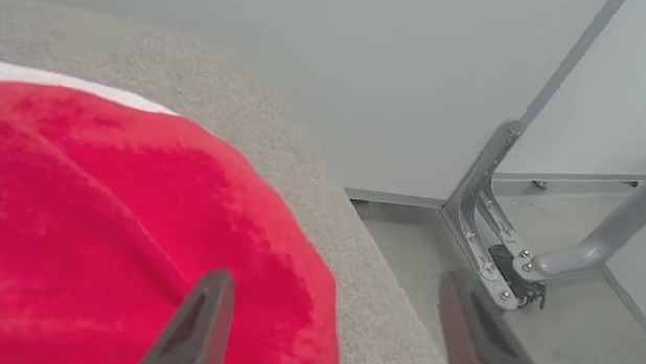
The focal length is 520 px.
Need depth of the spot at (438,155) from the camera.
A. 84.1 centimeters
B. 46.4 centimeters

A

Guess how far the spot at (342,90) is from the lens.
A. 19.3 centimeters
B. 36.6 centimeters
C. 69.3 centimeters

C

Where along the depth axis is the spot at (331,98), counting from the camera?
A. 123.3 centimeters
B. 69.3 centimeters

B

